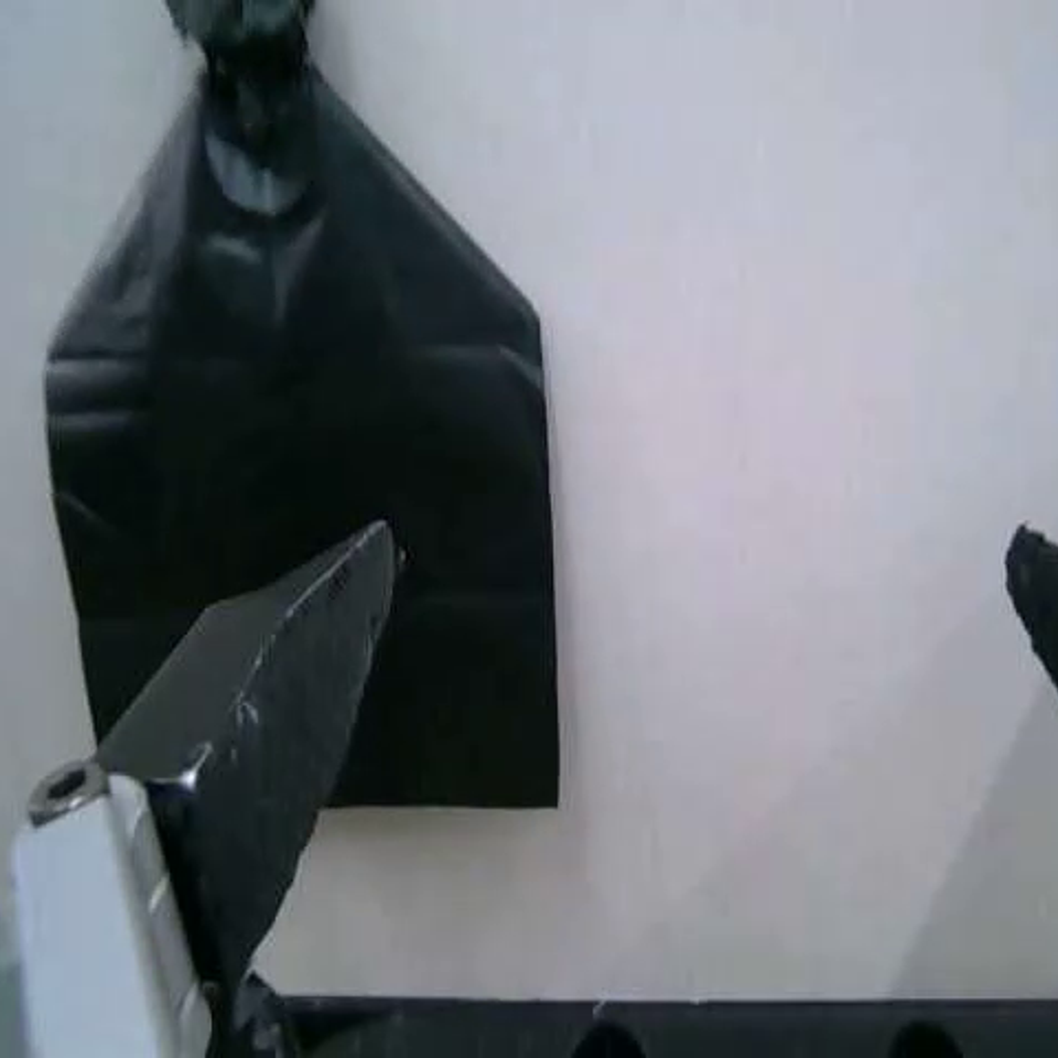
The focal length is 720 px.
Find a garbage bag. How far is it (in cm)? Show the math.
Location: (292, 362)
Opposite edges: (47, 411), (542, 398)
Apparent span = sqrt((542 - 47)^2 + (411 - 398)^2) = 495 px
Actual span ≈ 29.4 cm
Distance from the camera = focal length * actual span / apparent span = 720 * 29.4 / 495 = 42.8 cm
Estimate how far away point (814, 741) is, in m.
0.48
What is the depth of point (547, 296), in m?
0.42
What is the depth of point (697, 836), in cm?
50.4
